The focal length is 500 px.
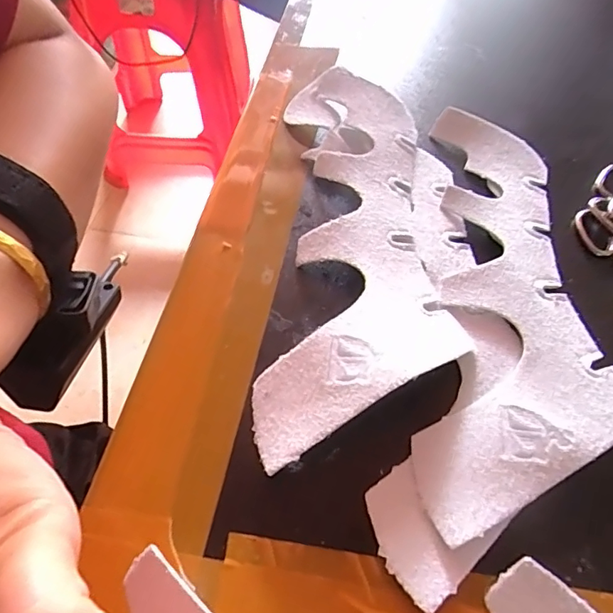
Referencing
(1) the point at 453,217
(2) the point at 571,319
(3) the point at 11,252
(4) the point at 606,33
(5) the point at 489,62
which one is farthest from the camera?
(5) the point at 489,62

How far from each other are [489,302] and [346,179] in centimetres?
9.2

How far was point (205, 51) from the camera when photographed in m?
1.075

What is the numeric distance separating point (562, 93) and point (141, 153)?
976 mm

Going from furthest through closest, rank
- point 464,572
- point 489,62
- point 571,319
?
point 489,62, point 571,319, point 464,572

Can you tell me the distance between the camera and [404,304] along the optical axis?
8.10 inches

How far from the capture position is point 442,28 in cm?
84.8

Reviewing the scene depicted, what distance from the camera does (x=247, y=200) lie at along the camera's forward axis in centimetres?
25.6

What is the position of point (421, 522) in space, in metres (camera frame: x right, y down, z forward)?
(0.038, 0.071, 0.167)

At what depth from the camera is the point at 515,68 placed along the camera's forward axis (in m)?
0.848

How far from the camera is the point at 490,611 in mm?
153

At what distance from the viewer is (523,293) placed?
0.215 meters

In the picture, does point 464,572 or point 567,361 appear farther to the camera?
point 567,361

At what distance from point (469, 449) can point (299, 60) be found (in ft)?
0.879

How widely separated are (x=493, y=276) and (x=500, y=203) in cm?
5.0

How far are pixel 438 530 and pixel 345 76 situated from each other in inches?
9.58

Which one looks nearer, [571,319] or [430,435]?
[430,435]

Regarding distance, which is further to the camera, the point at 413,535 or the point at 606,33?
the point at 606,33

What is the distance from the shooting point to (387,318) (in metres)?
0.199

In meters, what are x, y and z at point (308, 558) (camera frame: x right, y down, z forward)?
(0.001, 0.082, 0.163)

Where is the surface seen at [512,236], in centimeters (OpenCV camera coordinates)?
(9.6, -3.3, 23.5)

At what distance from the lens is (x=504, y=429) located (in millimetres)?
181

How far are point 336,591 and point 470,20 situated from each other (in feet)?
2.915
